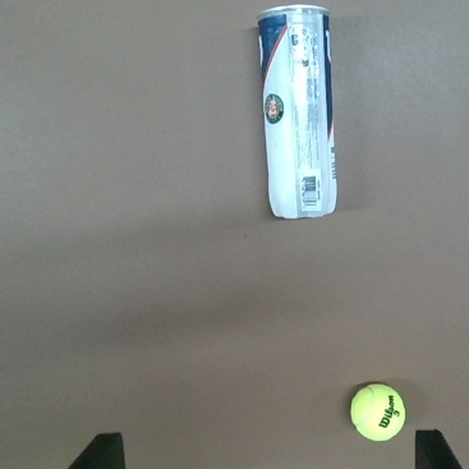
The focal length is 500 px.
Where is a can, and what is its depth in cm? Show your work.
Pixel: (295, 49)
Edges: (292, 5), (303, 215)
Size in the image = sqrt((303 - 292)^2 + (215 - 5)^2) = 210 px
True size ≈ 20.7 cm
Distance = focal length * true size / size in the image = 500 * 20.7 / 210 = 49.3 cm
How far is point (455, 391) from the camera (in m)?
0.65
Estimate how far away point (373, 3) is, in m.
0.53
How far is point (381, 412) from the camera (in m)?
0.60
